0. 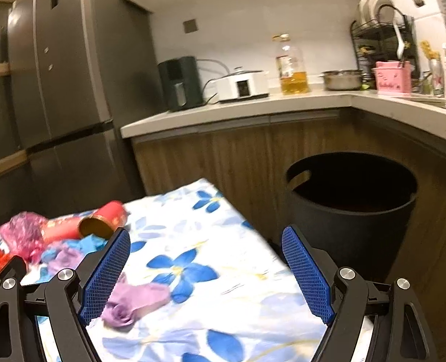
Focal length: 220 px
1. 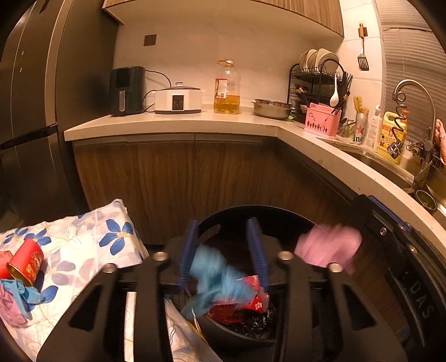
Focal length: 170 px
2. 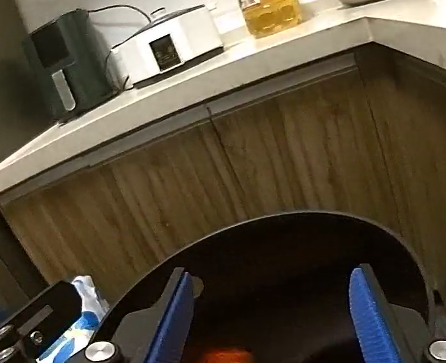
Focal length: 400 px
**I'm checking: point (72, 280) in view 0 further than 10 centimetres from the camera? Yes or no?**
no

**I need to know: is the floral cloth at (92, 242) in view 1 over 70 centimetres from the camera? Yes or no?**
no

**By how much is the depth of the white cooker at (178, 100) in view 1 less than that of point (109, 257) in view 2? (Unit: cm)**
13.5

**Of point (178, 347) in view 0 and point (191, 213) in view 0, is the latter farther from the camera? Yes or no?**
yes

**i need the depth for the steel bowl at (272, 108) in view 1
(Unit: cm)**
94.9

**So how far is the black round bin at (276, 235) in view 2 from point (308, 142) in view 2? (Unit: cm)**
47.1

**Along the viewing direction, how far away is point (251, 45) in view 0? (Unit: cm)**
116.7

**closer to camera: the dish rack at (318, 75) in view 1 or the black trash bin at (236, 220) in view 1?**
black trash bin

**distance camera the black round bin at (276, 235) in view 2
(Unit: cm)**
30.8

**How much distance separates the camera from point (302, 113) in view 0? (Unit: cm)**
78.8

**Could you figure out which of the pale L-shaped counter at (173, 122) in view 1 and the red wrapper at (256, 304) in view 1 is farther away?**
pale L-shaped counter

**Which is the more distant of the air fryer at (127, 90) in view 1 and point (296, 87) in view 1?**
point (296, 87) in view 1

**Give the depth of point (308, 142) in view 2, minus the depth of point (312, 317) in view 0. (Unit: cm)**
56.6

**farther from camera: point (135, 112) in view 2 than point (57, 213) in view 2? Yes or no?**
no

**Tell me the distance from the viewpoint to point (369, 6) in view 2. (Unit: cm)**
81.4

